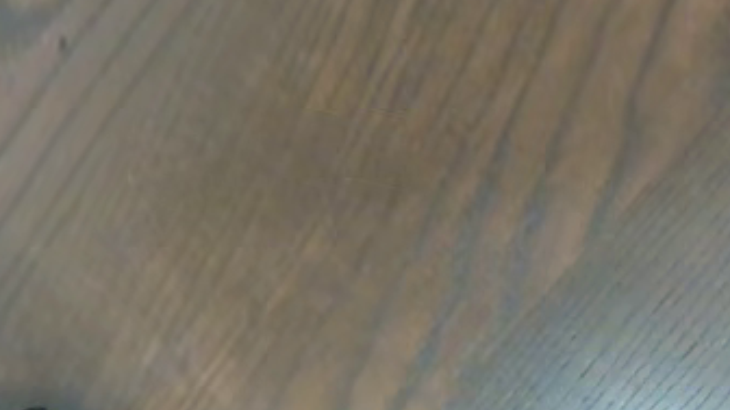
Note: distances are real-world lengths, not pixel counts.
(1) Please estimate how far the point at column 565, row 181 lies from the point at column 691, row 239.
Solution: 0.049 meters
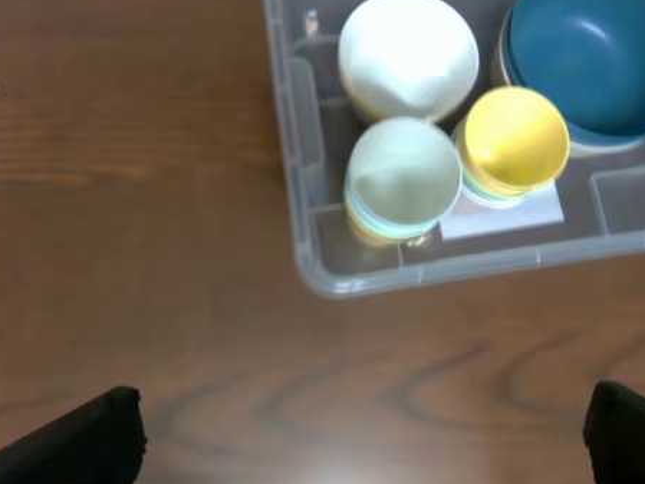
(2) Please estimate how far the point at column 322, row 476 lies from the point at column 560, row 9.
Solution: 0.469 meters
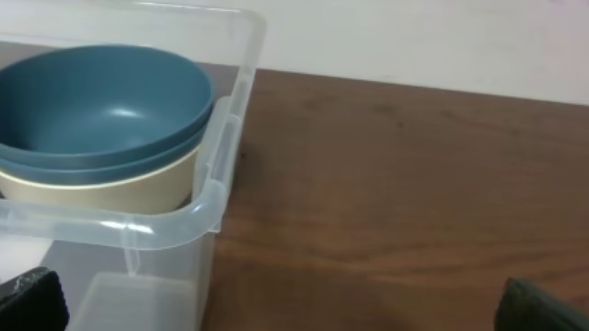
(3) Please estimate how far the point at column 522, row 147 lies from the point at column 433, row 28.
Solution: 0.174 meters
